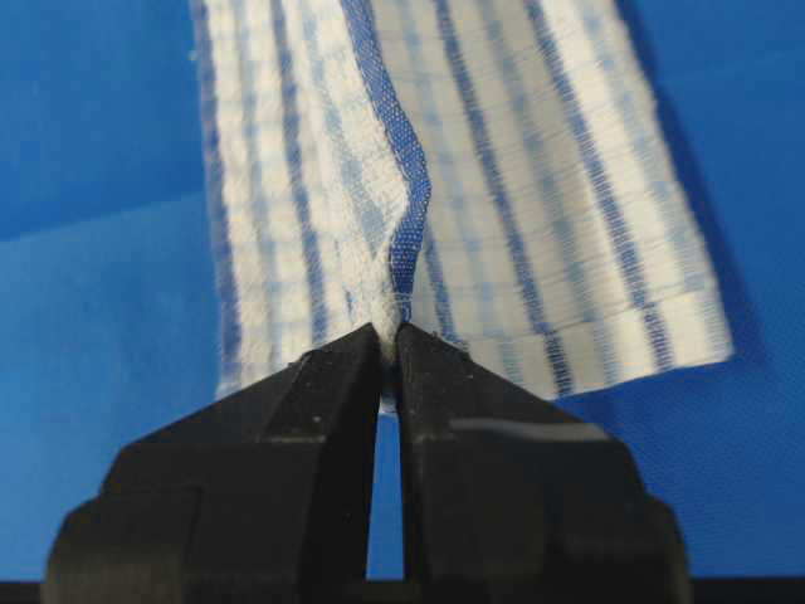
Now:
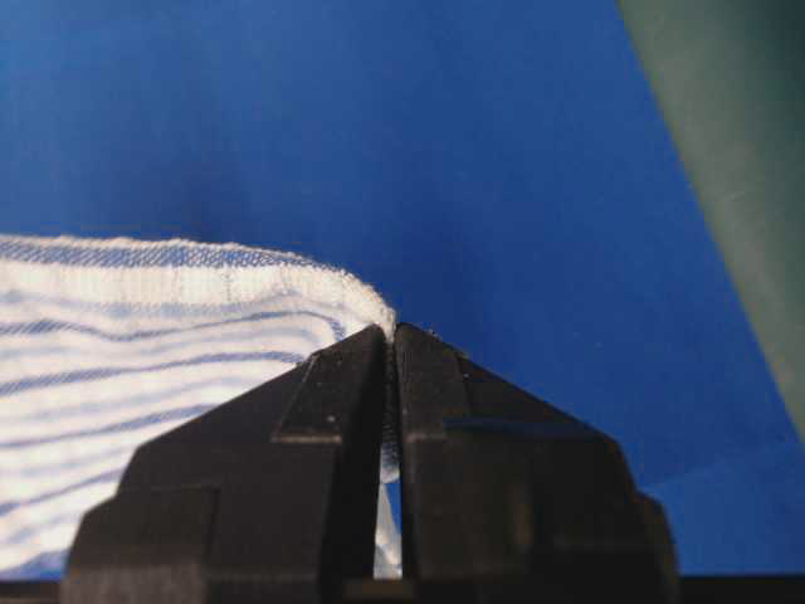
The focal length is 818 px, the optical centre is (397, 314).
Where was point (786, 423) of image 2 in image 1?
out of view
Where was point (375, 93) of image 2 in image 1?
out of view
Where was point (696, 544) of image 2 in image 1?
out of view
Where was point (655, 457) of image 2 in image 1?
out of view
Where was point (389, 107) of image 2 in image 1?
out of view
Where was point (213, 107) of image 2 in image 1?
out of view
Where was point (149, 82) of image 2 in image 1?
out of view
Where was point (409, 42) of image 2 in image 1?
out of view
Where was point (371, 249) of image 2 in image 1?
out of view
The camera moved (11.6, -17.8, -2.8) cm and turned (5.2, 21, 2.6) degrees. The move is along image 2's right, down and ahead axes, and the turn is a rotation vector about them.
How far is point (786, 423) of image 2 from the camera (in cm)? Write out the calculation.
Same point in image 1: out of view, so can't triangulate
Estimated depth: about 33.1 cm
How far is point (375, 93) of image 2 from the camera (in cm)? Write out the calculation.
Same point in image 1: out of view, so can't triangulate
Estimated depth: about 37.4 cm
